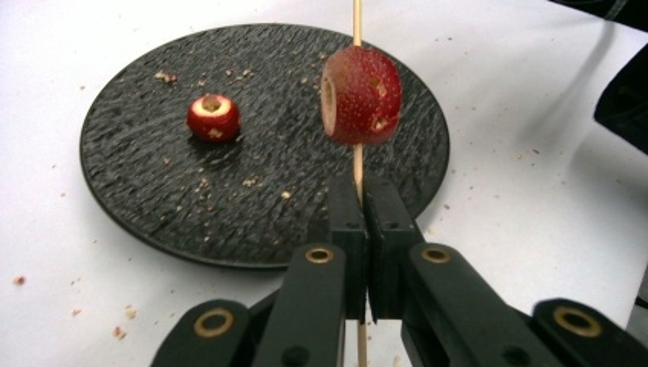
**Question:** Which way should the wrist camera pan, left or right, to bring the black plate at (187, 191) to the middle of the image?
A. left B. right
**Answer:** A

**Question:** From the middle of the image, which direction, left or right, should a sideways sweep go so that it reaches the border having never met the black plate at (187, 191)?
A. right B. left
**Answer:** A

